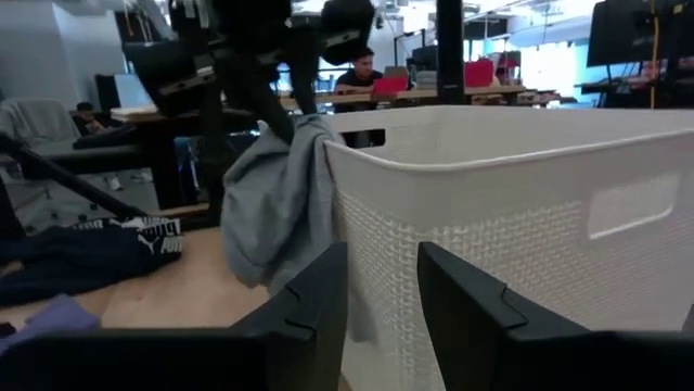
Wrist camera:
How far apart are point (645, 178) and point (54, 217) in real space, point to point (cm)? Approx. 468.6 cm
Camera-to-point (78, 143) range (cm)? Approx. 107.7 cm
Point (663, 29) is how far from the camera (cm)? Approx. 221.1 cm
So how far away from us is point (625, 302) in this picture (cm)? Approx. 21.8 cm
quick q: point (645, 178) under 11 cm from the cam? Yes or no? No
